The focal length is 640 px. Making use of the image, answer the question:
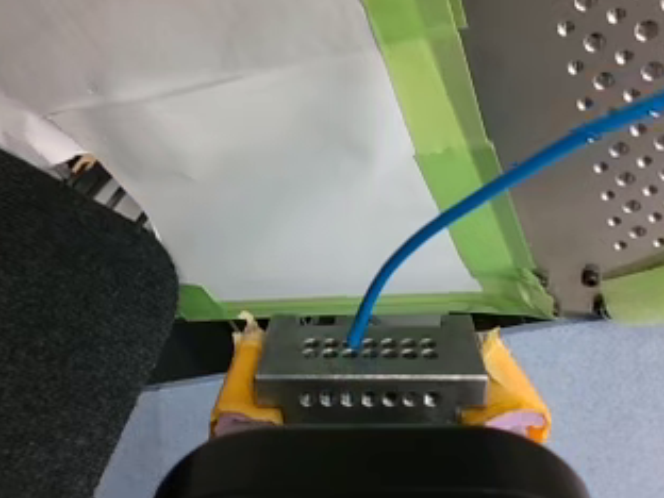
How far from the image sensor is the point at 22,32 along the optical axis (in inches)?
15.81

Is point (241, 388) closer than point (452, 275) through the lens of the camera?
Yes

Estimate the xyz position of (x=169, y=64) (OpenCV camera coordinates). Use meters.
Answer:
(-0.093, -0.105, 0.376)

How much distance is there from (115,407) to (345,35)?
12.75 inches

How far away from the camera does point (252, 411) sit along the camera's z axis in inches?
4.48

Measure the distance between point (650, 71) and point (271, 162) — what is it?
0.708 ft

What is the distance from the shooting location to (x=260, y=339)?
0.420 feet

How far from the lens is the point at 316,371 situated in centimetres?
11.3

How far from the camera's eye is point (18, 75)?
437 millimetres

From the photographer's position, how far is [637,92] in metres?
0.285

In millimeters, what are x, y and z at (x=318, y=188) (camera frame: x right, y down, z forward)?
(-9, -38, 399)

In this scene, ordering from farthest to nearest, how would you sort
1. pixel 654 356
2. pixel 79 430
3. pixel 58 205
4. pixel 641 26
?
pixel 58 205 → pixel 79 430 → pixel 654 356 → pixel 641 26

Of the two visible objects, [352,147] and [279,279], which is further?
[279,279]

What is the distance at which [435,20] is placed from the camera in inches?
11.30

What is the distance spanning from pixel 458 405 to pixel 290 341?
1.32 inches

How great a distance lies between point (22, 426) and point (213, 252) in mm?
178

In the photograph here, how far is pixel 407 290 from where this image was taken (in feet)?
1.497
